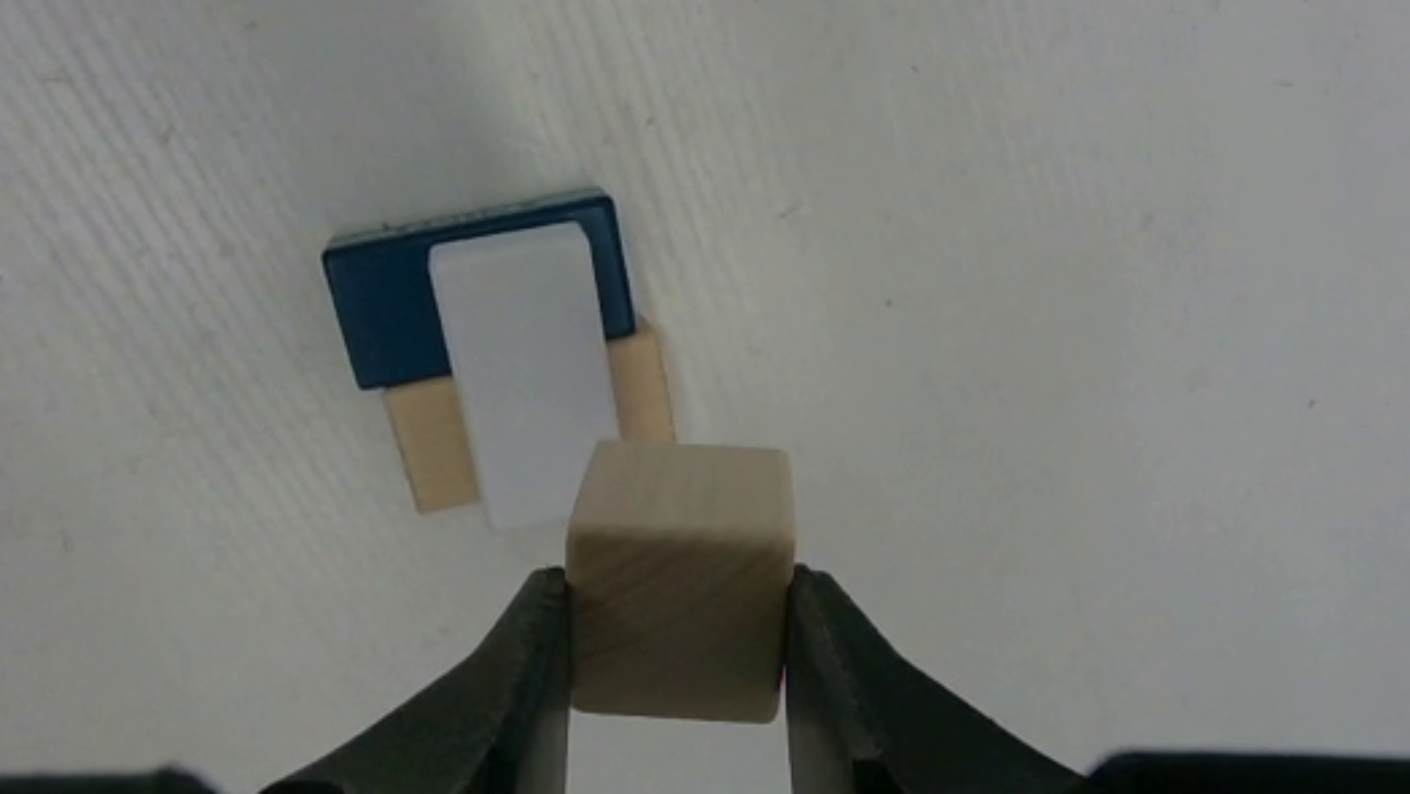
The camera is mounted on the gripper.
Would you say the tan cube at pixel (682, 545) is wider than 7 centimeters? Answer in JSON.
Answer: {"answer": false}
Find the distance between the tan block at pixel (423, 410) and the camera. Give it in centimeters. No need to be exact. Answer in JSON.
Answer: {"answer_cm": 22}
Tell me: the tan cube at pixel (682, 545) or the blue block at pixel (375, 273), which is nearer the camera? Answer in JSON.
Answer: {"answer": "tan cube"}
In three-dimensional space, how far apart are the blue block at pixel (375, 273) and the tan block at pixel (423, 410)? Give it in centimeters. No need to be exact. Answer in JSON.
Answer: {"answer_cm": 3}
